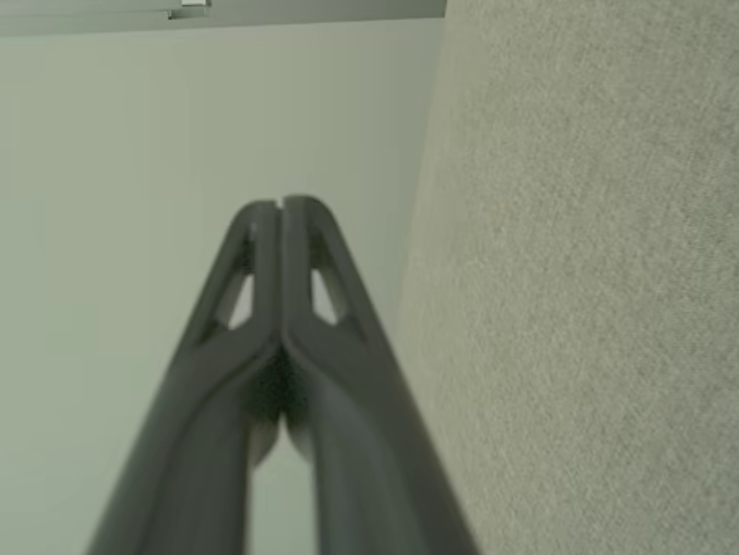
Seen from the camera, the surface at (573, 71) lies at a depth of 26.5cm.
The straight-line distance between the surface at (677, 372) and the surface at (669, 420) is 1.5cm.
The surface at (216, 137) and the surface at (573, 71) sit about 47.0cm from each other.
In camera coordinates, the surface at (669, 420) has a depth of 24.4cm.
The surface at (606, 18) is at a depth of 24.6cm.
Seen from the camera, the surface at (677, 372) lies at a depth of 23.8cm.
